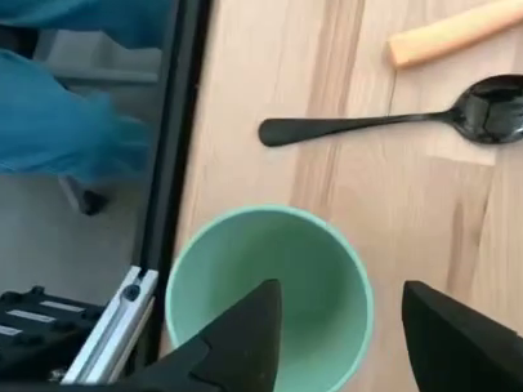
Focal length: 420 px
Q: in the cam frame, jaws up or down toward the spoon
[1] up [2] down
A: 1
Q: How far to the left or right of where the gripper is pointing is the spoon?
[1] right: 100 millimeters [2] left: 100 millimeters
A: 1
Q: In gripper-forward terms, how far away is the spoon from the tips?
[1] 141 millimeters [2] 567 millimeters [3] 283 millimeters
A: 1
